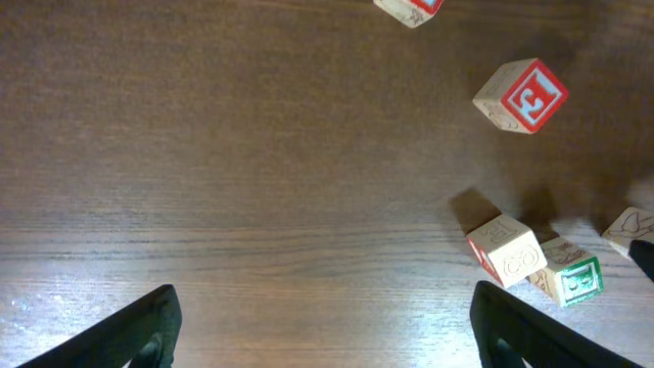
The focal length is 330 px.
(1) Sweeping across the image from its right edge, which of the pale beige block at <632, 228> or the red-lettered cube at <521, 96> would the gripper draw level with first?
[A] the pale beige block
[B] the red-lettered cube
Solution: [A] the pale beige block
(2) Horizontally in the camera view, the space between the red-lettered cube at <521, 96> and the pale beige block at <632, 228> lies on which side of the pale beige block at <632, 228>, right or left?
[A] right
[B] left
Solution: [B] left
